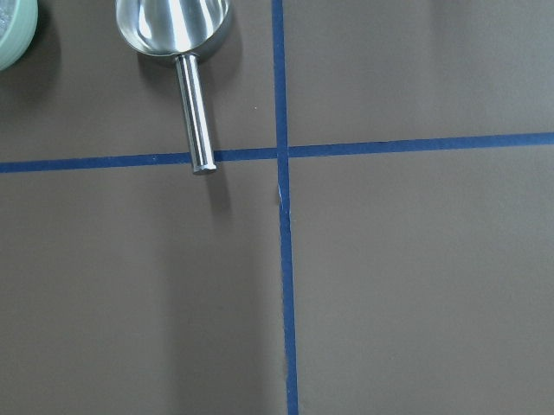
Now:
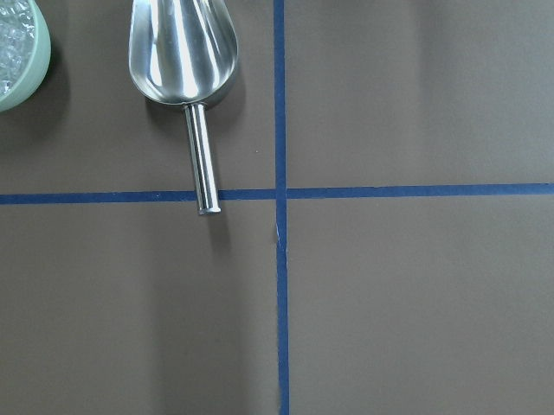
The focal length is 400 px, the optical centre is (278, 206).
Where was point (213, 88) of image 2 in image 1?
[206, 38]
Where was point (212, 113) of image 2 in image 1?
[207, 69]
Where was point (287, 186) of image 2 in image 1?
[289, 144]
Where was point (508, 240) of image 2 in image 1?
[531, 195]
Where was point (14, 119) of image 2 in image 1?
[5, 85]
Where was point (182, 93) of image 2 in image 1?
[173, 46]
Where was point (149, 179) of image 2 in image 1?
[144, 141]
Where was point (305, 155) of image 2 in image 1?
[307, 110]
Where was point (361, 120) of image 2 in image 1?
[367, 70]
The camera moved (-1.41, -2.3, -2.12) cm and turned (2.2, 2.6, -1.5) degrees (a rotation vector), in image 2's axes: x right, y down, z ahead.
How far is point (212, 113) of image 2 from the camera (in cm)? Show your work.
Match in image 1: (207, 69)
Lens distortion: small
Without the rotation = (207, 69) rotated by (-2.2, -2.6, 1.5) degrees = (193, 83)
Parallax in y = 83 − 113 = -30 px
Pixels from centre = 83 − 206 = -123 px
Depth = (focal length × move down − pixels from centre × move ahead) / parallax = (400 × (-2.3) − (-123) × (-2.12)) / (-30) = (-920 − 260.76) / (-30) = -1180.76 / (-30) = 39.4 cm
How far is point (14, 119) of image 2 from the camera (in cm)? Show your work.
Match in image 1: (5, 85)
Lens distortion: small
Without the rotation = (5, 85) rotated by (-2.2, -2.6, 1.5) degrees = (-16, 90)
Parallax in x = -16 − 14 = -30 px
Pixels from centre = -16 − 278 = -294 px
Depth = (focal length × move right − pixels from centre × move ahead) / parallax = (400 × (-1.41) − (-294) × (-2.12)) / (-30) = (-564 − 623.28) / (-30) = -1187.28 / (-30) = 39.6 cm
